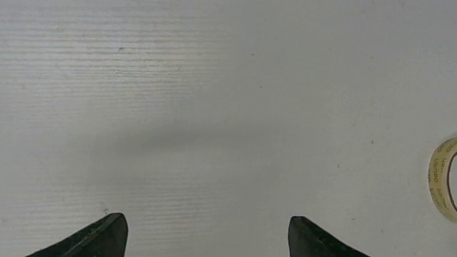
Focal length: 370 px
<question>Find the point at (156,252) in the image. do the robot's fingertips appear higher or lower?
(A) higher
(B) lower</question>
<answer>(A) higher</answer>
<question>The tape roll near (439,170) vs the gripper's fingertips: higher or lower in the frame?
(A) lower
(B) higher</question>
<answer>(B) higher</answer>
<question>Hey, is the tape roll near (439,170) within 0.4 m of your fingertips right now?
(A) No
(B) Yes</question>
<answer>(B) Yes</answer>
